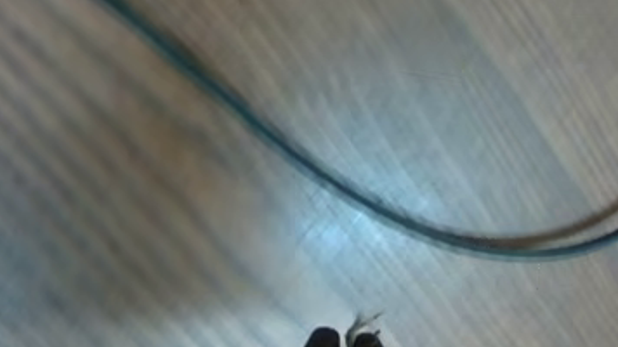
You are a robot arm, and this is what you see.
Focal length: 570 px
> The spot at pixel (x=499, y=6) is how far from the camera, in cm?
Roughly 17.7 centimeters
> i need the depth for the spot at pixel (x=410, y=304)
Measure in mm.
Roughly 186 millimeters
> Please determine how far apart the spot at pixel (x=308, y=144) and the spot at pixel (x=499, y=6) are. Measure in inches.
Roughly 3.0 inches
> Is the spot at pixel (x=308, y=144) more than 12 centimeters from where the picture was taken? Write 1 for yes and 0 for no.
1
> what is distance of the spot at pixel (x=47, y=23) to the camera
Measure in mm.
Roughly 155 millimeters
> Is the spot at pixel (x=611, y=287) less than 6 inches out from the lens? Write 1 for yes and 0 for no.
0
